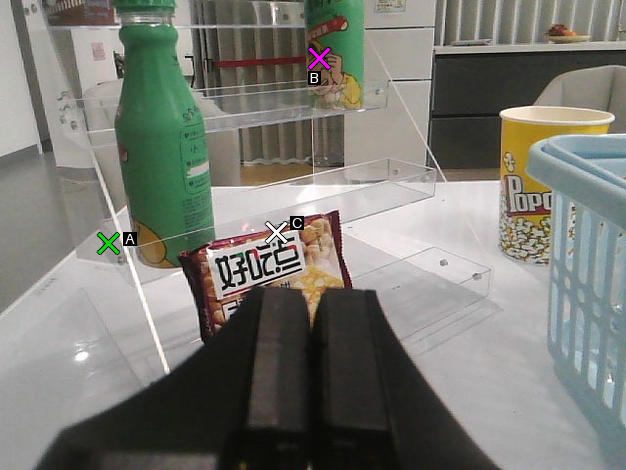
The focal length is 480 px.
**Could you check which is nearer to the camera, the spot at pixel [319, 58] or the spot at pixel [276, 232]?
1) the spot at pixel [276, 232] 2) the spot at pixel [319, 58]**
1

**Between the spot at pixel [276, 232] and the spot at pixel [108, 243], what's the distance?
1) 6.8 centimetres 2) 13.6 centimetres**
2

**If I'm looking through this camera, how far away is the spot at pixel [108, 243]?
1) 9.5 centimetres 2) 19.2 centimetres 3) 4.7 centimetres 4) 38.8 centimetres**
4

